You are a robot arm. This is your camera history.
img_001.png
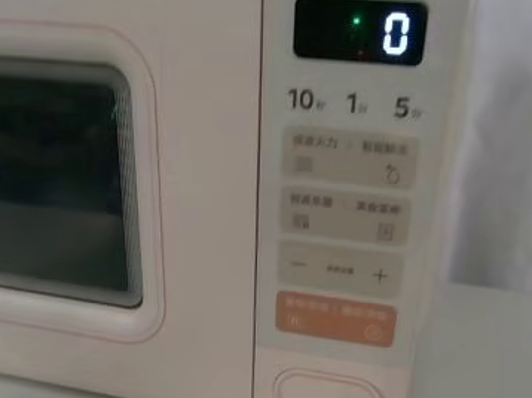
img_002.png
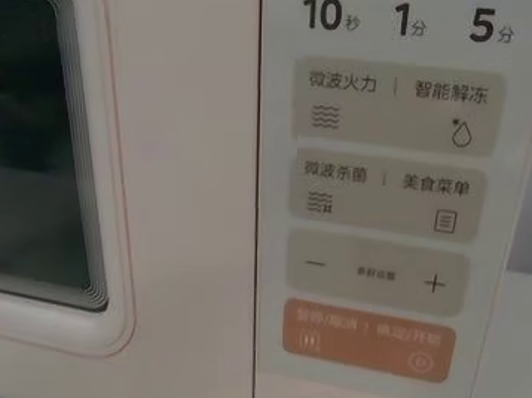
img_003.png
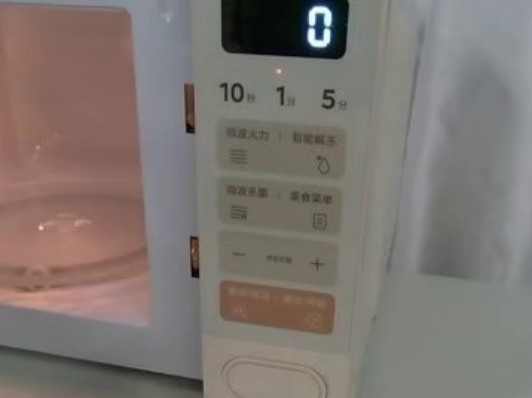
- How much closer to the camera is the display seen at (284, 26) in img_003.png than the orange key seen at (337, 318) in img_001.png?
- 4.9 centimeters.
